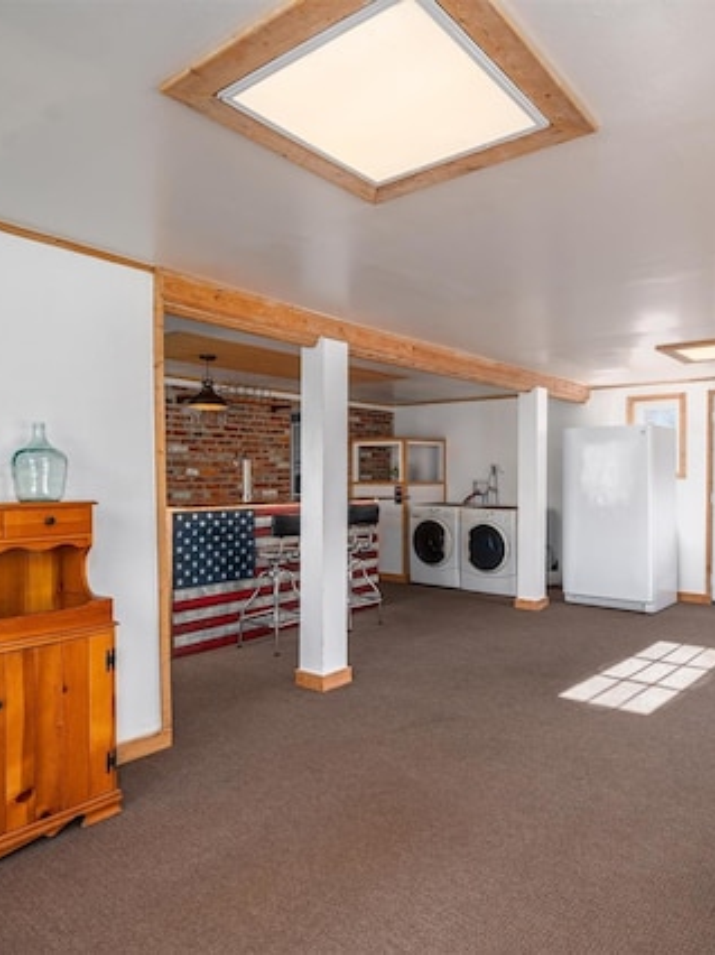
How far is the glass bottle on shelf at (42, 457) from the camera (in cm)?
251.2
